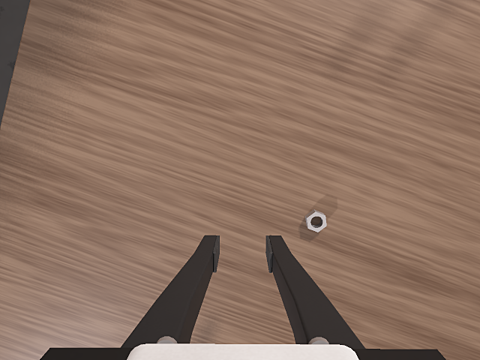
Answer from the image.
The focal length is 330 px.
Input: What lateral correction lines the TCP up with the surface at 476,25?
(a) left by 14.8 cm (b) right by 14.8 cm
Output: (b) right by 14.8 cm
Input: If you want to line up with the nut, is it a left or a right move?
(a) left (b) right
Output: (b) right
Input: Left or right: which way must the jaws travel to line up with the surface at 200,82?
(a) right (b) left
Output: (b) left
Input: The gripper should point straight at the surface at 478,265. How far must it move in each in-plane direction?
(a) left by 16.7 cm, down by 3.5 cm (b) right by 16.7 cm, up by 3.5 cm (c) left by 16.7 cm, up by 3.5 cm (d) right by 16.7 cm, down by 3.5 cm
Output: (d) right by 16.7 cm, down by 3.5 cm
